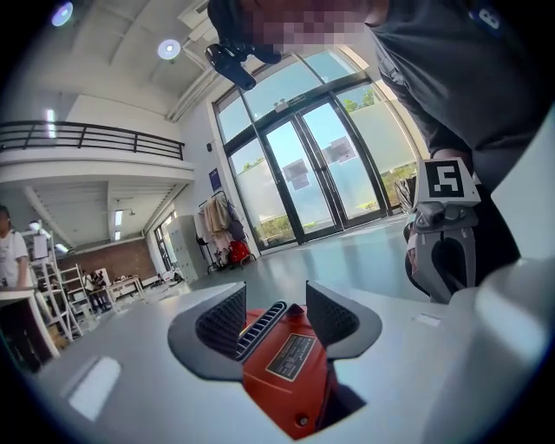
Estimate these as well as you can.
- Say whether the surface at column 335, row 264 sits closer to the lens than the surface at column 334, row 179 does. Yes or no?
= Yes.
